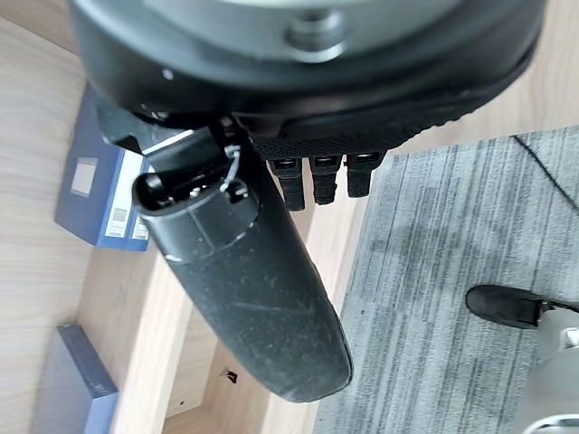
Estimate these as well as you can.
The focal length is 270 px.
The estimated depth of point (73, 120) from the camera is 45.5 centimetres.
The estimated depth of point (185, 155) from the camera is 6.5 centimetres.
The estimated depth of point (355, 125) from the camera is 6.3 centimetres.
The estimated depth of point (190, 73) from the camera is 4.7 centimetres.
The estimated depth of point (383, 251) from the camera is 66.0 centimetres.
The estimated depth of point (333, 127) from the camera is 6.5 centimetres.
